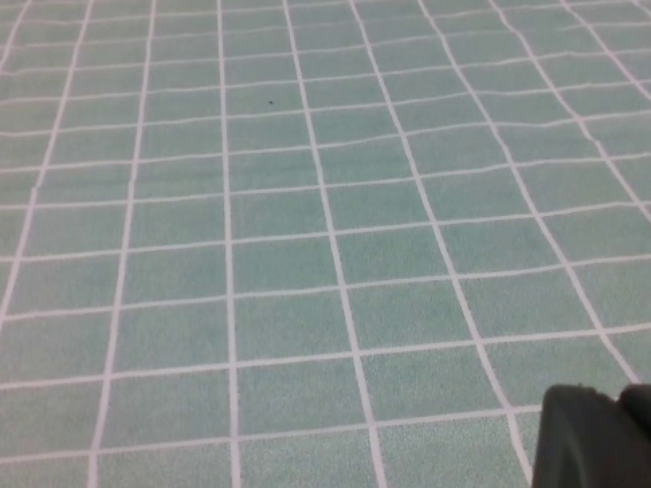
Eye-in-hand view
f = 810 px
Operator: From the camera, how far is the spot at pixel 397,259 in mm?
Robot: 354 mm
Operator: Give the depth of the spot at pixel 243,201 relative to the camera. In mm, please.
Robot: 395 mm
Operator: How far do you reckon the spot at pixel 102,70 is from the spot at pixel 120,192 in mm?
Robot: 146 mm
